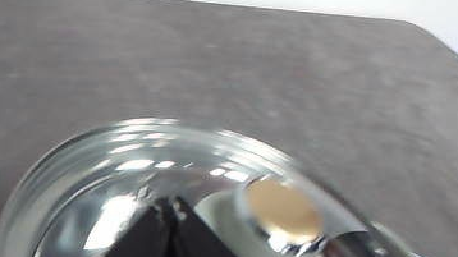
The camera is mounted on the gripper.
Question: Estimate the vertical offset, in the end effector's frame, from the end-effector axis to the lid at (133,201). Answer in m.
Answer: Move the gripper 0.114 m down.

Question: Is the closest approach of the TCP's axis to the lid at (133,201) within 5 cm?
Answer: No.

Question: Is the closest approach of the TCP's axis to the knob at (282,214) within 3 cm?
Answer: No.

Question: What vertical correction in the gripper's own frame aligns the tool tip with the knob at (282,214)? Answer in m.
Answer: Move the gripper 0.065 m down.

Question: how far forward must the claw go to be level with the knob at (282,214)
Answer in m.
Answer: Around 0.106 m forward.

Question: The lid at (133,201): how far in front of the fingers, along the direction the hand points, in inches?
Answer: 7.9 in from the fingertips.

